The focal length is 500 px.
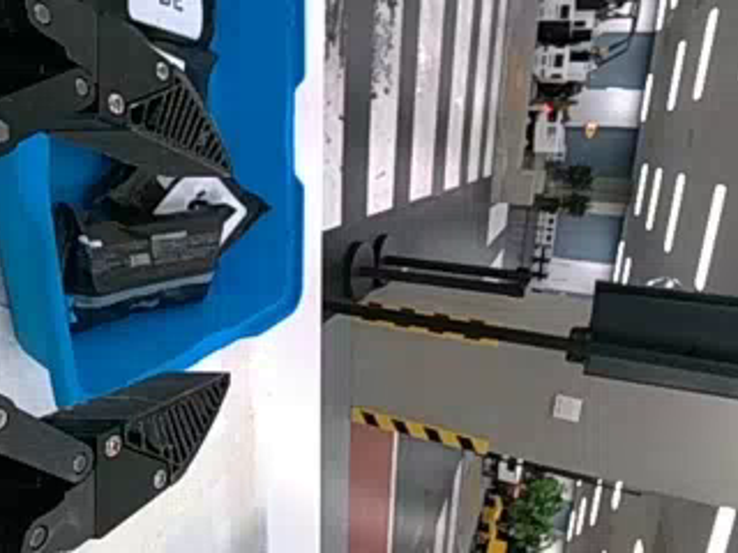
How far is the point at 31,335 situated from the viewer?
11.30 inches

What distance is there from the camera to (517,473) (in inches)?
356.24

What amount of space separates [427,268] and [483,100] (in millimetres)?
2957

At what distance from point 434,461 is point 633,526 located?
3.219 meters

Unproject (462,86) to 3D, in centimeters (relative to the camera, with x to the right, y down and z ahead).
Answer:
(81.5, -165.3, 427.2)

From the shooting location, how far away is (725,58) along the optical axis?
5901 millimetres

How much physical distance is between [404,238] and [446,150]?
1.055 meters

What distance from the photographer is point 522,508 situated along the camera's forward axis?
8.991 meters

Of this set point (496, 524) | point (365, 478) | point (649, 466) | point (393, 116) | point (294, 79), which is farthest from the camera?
point (496, 524)

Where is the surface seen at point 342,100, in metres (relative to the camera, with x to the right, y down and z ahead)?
(-0.118, -0.814, 2.301)

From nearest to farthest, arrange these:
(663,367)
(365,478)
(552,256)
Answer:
(663,367)
(365,478)
(552,256)

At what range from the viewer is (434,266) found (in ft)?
9.312

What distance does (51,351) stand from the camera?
0.862 ft

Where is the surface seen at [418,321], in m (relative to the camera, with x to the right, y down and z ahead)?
(0.181, 0.161, 1.791)

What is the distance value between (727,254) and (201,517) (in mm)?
5694

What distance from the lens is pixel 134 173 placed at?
336mm

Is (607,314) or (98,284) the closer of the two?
(98,284)

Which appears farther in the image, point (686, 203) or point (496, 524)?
point (496, 524)

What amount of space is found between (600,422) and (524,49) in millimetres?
6241

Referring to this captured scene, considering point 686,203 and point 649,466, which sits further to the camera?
point 686,203

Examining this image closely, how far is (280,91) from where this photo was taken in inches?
16.33

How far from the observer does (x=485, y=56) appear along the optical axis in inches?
195.47

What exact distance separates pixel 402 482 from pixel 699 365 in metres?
2.921
